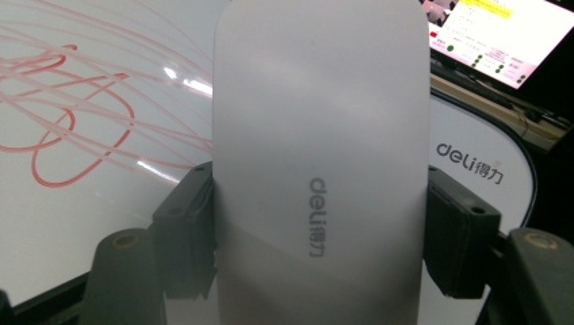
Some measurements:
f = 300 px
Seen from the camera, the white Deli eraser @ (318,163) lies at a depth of 3.1 inches.
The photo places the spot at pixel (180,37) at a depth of 5.6 inches.
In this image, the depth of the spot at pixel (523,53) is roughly 51.7 inches.
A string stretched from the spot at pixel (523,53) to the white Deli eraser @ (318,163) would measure 66.7 inches.
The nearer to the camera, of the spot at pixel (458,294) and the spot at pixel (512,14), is the spot at pixel (458,294).
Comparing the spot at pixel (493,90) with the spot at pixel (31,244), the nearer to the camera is the spot at pixel (31,244).
